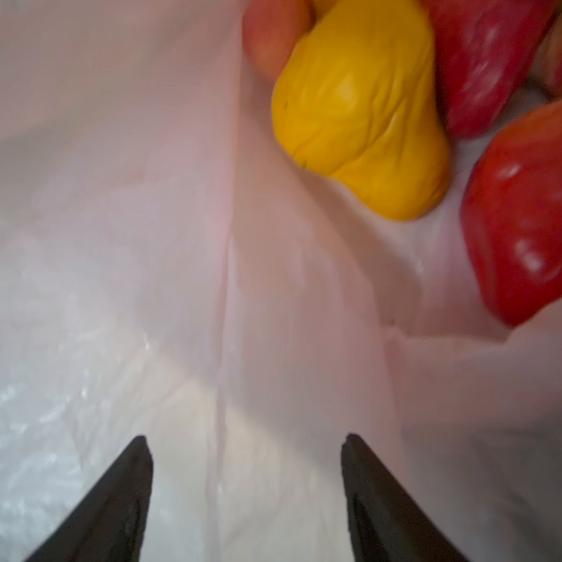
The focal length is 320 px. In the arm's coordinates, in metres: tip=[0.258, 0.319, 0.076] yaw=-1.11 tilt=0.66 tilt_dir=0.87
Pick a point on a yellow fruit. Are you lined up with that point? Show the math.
Yellow fruit: pixel (356, 122)
Spot straight below the gripper: (282, 399)
Offset right in the picture ≈ 0.038 m
Offset up in the picture ≈ 0.108 m
Picture right, in the arm's axes = (cos(yaw), sin(yaw)) = (cos(-1.11), sin(-1.11)) = (0.445, -0.896)
Picture up, in the arm's axes = (-sin(yaw), cos(yaw)) = (0.896, 0.445)
Move = offset right × picture right + offset up × picture up = 0.038 × (0.445, -0.896) + 0.108 × (0.896, 0.445) = (0.114, 0.014) m
Target = tip + move = (0.258, 0.319) + (0.114, 0.014) = (0.372, 0.333) m
Length of the move = √(0.114² + 0.014²) = 0.115 m
Lined up (within 0.02 m)? 0.115 ≥ 0.02, so no
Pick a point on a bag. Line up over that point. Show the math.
Bag: pixel (75, 270)
Spot straight below the gripper: (282, 399)
Offset right in the picture ≈ -0.136 m
Offset up in the picture ≈ 0.068 m
Picture right, in the arm's axes = (cos(yaw), sin(yaw)) = (cos(-1.11), sin(-1.11)) = (0.445, -0.896)
Picture up, in the arm's axes = (-sin(yaw), cos(yaw)) = (0.896, 0.445)
Move = offset right × picture right + offset up × picture up = -0.136 × (0.445, -0.896) + 0.068 × (0.896, 0.445) = (0.000, 0.152) m
Target = tip + move = (0.258, 0.319) + (0.000, 0.152) = (0.258, 0.471) m
Length of the move = √(0.000² + 0.152²) = 0.152 m
Lined up to begin with (within 0.02 m)? 0.152 ≥ 0.02, so no
